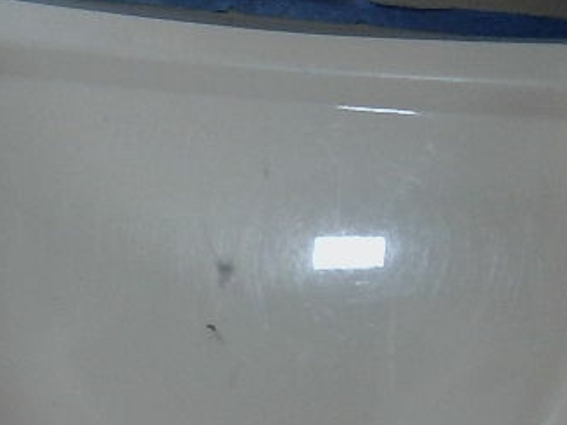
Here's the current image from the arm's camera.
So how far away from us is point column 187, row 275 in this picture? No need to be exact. 21 centimetres
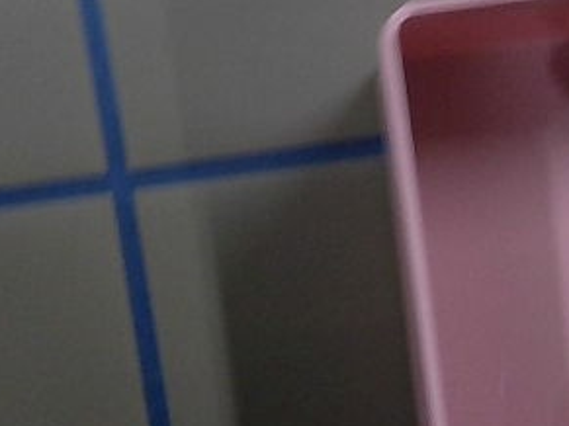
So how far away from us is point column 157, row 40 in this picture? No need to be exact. 41 centimetres
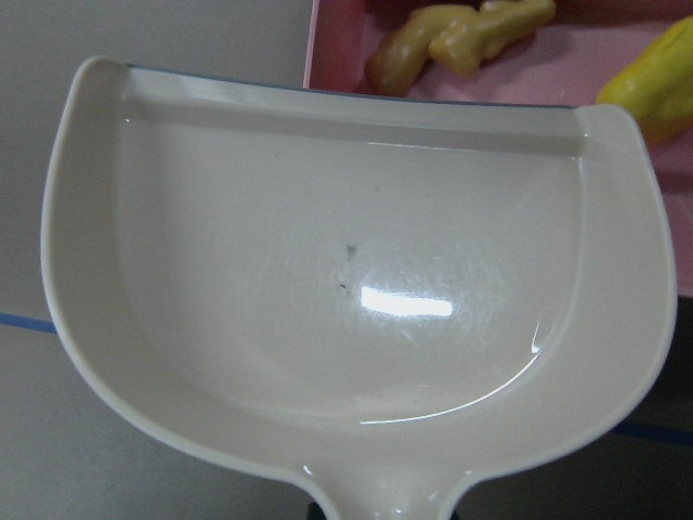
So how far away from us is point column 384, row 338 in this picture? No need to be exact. 21 centimetres
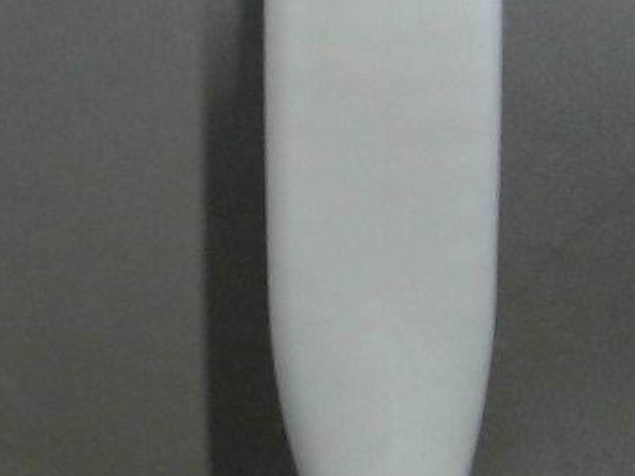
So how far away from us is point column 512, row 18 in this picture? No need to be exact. 20 centimetres
